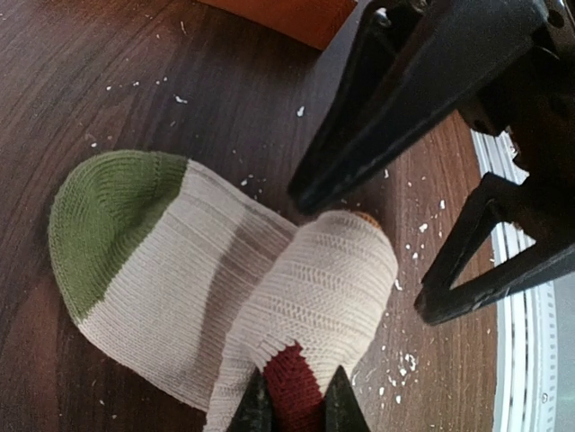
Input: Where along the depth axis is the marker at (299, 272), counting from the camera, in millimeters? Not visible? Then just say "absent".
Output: absent
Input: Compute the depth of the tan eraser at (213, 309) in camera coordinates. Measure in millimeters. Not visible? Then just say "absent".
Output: absent
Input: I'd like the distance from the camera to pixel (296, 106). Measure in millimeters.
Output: 167 mm.
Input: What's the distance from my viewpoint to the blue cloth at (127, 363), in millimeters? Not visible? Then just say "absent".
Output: absent
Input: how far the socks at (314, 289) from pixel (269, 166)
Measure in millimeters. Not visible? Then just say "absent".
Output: 79 mm.
